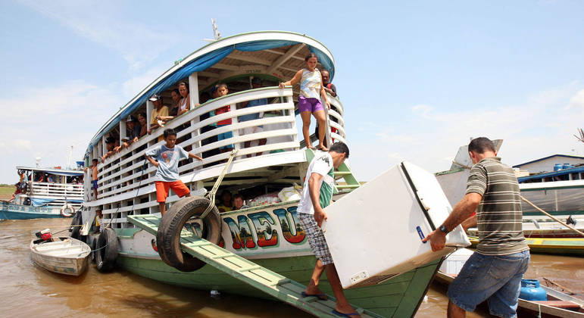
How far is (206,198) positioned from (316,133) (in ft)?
9.82

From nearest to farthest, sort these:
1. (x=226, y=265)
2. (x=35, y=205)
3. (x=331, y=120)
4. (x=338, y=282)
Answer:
(x=338, y=282) → (x=226, y=265) → (x=331, y=120) → (x=35, y=205)

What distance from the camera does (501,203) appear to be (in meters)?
2.56

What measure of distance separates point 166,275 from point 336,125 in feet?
14.4

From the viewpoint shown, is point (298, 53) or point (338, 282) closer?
point (338, 282)

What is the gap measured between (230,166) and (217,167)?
25 cm

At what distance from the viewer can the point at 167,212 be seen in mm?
4672

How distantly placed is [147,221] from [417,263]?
15.4ft

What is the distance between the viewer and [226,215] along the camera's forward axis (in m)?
5.08

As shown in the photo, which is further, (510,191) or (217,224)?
(217,224)

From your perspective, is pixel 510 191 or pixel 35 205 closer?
pixel 510 191

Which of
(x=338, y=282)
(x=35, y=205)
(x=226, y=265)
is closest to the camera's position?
(x=338, y=282)

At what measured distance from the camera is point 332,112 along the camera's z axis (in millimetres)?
6238

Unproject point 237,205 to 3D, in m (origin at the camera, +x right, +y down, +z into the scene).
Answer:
(-0.98, 0.84, 5.96)

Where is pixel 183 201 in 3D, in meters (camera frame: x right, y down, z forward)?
(-1.57, 0.61, 4.79)

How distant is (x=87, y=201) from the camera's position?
11.6 m

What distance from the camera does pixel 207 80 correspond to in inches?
302

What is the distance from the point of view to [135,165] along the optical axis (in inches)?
289

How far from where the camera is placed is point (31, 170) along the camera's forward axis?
93.4ft

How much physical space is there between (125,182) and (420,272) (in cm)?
722

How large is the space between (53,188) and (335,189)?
108 feet

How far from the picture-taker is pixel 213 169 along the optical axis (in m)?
5.51

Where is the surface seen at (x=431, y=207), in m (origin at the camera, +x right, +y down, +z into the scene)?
(1.11, 0.39, 2.62)
